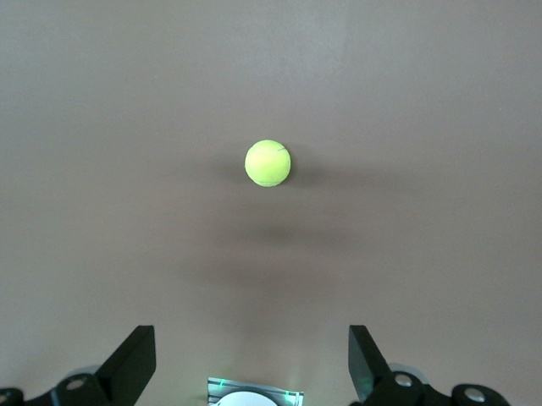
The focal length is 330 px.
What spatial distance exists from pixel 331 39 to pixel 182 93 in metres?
0.226

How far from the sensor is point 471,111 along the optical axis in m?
0.453

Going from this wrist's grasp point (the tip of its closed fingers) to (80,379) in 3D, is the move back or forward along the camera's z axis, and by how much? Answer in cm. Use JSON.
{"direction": "back", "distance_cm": 6.0}

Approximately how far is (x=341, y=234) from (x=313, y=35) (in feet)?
0.973

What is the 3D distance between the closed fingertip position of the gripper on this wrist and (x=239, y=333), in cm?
48.8

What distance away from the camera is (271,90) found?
47.3 centimetres

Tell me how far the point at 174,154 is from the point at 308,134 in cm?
21.1

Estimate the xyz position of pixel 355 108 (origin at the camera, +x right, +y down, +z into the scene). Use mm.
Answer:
(117, -140, 468)

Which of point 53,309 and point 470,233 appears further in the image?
point 53,309

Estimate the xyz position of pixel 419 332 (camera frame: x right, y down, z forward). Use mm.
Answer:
(257, 223, 574)

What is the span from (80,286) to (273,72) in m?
0.528

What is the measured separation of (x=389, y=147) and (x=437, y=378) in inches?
17.45

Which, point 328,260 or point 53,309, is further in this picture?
point 53,309

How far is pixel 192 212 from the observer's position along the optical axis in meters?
0.547

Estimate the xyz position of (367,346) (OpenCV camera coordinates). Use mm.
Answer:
(36, 54, 127)

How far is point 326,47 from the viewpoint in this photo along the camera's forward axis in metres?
0.447

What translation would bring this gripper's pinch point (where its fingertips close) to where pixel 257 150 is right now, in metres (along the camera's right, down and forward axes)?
(-0.013, -0.141, 0.292)

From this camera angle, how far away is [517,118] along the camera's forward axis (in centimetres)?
44.9

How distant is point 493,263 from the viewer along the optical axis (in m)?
0.520

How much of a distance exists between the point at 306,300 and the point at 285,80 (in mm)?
365

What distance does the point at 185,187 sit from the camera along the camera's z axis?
0.534m

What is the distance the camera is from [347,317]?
0.580m

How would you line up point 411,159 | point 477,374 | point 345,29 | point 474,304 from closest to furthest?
point 345,29
point 411,159
point 474,304
point 477,374

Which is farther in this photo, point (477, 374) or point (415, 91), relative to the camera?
point (477, 374)

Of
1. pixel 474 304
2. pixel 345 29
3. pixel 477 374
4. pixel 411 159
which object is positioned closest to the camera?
pixel 345 29

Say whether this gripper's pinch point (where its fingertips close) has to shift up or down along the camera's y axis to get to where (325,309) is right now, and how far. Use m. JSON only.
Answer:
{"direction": "down", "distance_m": 0.119}

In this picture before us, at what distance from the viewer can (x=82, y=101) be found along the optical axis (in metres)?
0.506
